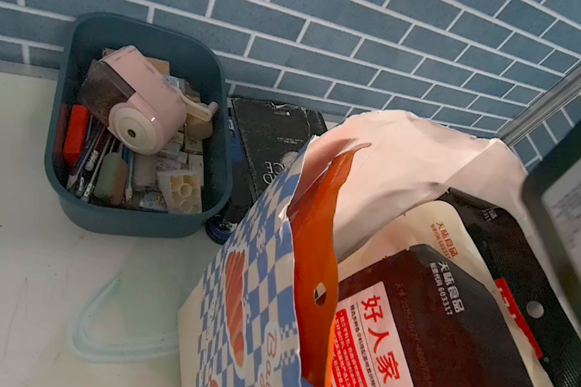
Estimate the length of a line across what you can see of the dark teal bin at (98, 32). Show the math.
True span ≈ 24.0 cm
Opposite edges: (127, 235), (162, 28)
Apparent span = sqrt((162 - 127)^2 + (235 - 28)^2) = 210 px
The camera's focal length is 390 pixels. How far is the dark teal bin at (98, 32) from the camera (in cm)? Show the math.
Distance from the camera = focal length * true span / apparent span = 390 * 24.0 / 210 = 44.6 cm
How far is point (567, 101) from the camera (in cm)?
76.8
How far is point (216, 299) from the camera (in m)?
0.252
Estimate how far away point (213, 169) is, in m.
0.440
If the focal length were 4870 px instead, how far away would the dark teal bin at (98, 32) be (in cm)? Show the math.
Distance from the camera = focal length * true span / apparent span = 4870 * 24.0 / 210 = 556.6 cm
